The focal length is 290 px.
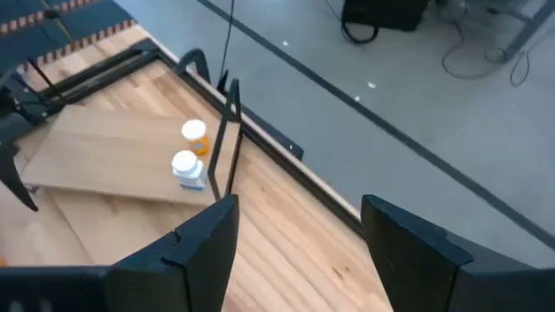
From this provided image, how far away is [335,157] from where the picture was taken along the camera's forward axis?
5.506 feet

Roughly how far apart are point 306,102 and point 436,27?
1.421 meters

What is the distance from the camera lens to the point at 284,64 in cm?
207.9

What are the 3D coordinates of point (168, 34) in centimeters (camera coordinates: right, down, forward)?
(-84.9, -94.5, 221.1)

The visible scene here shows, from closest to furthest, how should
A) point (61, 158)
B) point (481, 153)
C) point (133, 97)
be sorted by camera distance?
point (61, 158) → point (133, 97) → point (481, 153)

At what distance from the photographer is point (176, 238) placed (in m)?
0.070

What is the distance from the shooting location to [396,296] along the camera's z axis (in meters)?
0.083

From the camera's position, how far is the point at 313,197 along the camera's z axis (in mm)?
605

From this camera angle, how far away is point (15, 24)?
6.523 feet

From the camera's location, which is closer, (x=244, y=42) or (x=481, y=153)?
(x=481, y=153)

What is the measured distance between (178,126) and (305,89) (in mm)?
1435

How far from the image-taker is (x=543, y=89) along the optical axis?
2053 mm

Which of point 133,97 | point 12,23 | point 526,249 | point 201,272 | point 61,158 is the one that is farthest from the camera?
point 12,23

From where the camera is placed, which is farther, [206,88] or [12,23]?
[12,23]

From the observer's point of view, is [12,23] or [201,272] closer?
[201,272]

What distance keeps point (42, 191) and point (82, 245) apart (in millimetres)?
161

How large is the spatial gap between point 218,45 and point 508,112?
2.081 metres

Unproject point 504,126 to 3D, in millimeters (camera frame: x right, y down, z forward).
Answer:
(1474, -193, 1859)

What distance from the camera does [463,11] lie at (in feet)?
8.236

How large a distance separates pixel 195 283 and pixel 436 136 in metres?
2.009

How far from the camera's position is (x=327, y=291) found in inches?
20.09

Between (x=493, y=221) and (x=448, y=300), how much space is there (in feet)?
6.068

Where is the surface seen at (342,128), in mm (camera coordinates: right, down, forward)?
(404, -174, 1795)
